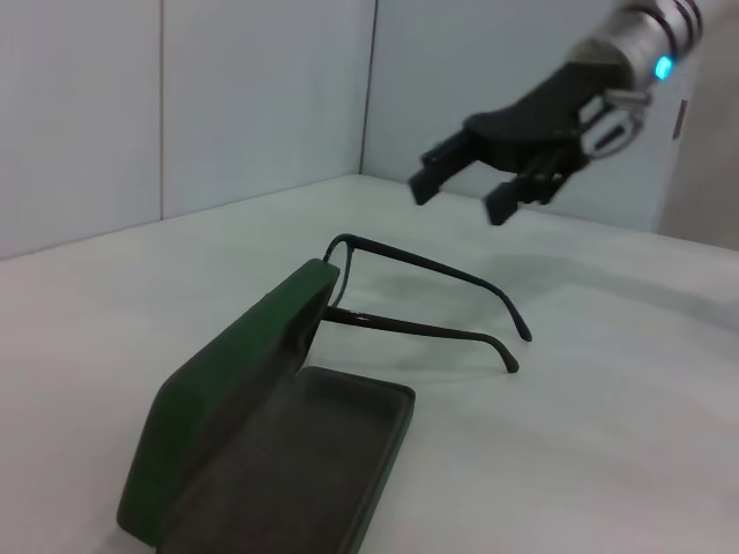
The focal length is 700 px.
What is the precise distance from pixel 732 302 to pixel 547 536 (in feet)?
1.339

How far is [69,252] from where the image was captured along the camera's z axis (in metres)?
0.557

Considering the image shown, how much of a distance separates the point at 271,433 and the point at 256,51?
482 mm

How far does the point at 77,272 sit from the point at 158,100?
175mm

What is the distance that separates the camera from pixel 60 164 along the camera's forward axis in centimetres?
53.9

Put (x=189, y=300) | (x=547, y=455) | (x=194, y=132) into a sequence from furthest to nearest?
(x=194, y=132) → (x=189, y=300) → (x=547, y=455)

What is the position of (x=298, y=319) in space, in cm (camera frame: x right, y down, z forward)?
(-2.8, 1.8, 31.4)

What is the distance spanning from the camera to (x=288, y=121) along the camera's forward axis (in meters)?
0.787

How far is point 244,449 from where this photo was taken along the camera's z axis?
0.320 meters

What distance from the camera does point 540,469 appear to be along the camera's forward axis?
1.133 feet

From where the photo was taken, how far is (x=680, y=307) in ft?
1.940

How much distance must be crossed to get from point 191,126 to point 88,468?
1.345 ft

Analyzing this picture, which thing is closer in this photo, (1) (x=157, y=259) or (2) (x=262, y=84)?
(1) (x=157, y=259)

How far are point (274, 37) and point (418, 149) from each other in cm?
27.0

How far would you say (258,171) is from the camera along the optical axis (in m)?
0.765

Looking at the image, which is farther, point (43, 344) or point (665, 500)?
point (43, 344)

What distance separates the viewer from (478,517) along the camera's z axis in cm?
30.6

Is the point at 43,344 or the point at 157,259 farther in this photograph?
the point at 157,259

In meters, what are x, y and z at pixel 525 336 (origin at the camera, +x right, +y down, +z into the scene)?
(0.115, 0.040, 0.493)

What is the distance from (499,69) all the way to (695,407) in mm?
545

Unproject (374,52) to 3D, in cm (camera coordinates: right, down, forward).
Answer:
(1.7, -29.6, 91.7)

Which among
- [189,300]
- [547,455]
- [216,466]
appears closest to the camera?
[216,466]

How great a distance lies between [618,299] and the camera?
1.950ft
